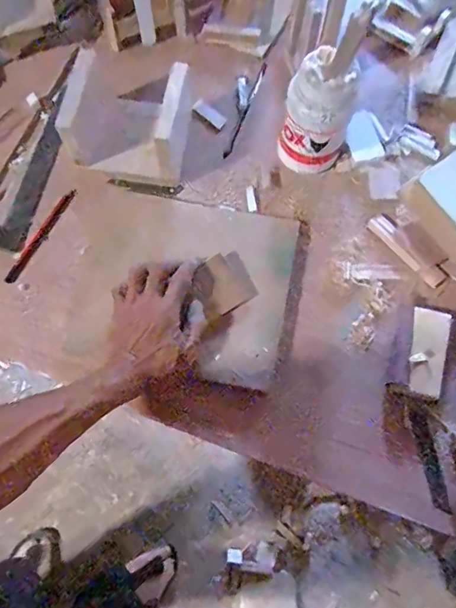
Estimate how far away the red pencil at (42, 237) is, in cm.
54.5
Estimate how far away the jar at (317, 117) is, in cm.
52.5
